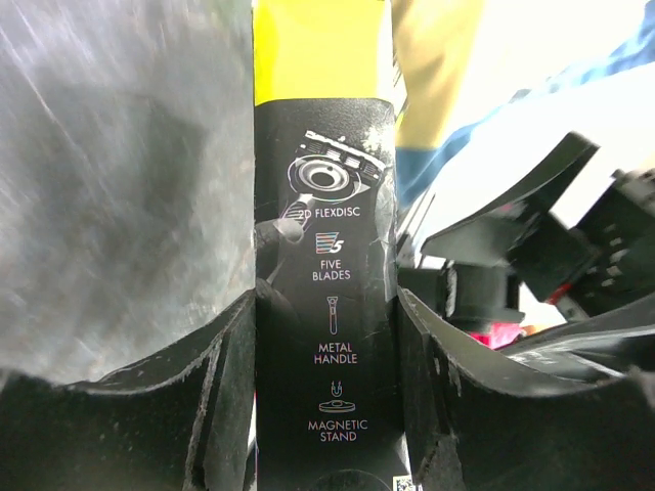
What is the direct line distance between the point at (325, 256) and the surface at (112, 34)? (in mm)
It's about 148 millimeters.
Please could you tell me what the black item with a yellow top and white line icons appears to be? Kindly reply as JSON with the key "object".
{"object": "product packaging, apparently for a razor"}
Looking at this photo, what's the depth of the surface at (275, 435)? (in mm)
It's roughly 121 millimeters from the lens.
How far is the surface at (236, 145) from me, looking through this camera? (in mm)
Its depth is about 256 millimeters.
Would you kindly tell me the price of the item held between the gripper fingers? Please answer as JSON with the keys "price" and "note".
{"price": null, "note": "I can't tell the price from this photo, as no price is visible on the item."}
Looking at this photo, what's the depth of the point at (325, 256)? (in mm)
The point at (325, 256) sits about 126 millimeters away.
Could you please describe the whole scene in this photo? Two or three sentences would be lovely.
Two dark gripper fingers are holding a tall black package with a yellow top, printed with white icons and product features. To its left is a scuffed grey surface, and to its right are blurry black objects. Behind those, there are white, tan and blue areas.
